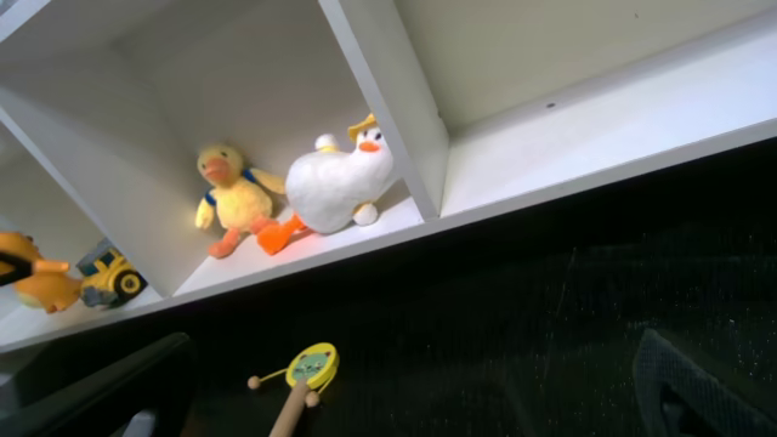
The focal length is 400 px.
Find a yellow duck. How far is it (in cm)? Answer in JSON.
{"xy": [236, 199], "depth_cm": 46.7}
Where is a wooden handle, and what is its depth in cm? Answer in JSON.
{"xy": [287, 420], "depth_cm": 30.9}
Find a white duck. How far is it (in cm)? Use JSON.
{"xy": [338, 181], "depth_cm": 34.7}
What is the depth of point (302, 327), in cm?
42.9
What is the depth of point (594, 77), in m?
0.42
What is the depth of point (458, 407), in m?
0.27
